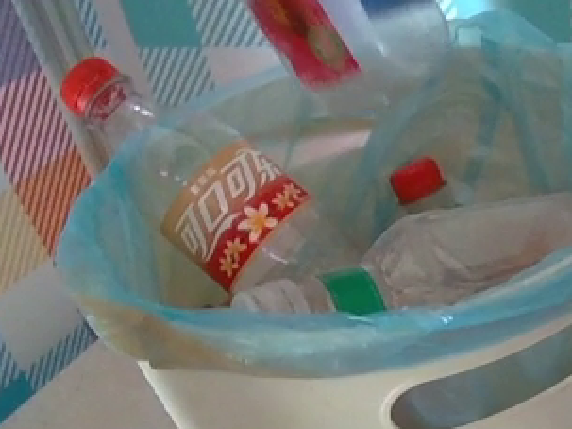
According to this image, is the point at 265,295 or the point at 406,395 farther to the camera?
the point at 265,295

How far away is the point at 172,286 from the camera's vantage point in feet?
1.124

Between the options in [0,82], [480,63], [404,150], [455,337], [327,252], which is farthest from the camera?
[0,82]

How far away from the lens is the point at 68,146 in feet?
2.779

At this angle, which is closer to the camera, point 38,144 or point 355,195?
point 355,195

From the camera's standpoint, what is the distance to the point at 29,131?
806 mm

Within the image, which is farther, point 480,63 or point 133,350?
point 480,63

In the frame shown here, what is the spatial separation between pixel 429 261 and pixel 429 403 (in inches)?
2.31

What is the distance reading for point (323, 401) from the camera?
0.774 ft

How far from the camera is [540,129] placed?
402 mm

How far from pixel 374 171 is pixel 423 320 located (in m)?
0.246

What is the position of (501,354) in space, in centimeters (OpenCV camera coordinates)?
(6.9, 4.5, 22.9)

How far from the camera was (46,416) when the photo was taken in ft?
2.360

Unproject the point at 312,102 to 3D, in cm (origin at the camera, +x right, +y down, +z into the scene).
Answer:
(1.7, -6.4, 44.2)

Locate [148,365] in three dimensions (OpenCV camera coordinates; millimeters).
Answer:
(-48, 54, 271)

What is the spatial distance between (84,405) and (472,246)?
0.534 metres

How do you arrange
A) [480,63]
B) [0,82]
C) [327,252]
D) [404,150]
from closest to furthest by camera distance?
[327,252] < [480,63] < [404,150] < [0,82]

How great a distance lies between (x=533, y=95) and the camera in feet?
1.305

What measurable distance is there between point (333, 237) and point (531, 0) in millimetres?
281

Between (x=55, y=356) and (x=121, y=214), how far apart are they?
566 millimetres

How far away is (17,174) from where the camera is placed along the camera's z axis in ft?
2.623

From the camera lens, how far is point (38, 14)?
79.1 cm

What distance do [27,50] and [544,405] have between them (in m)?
0.681
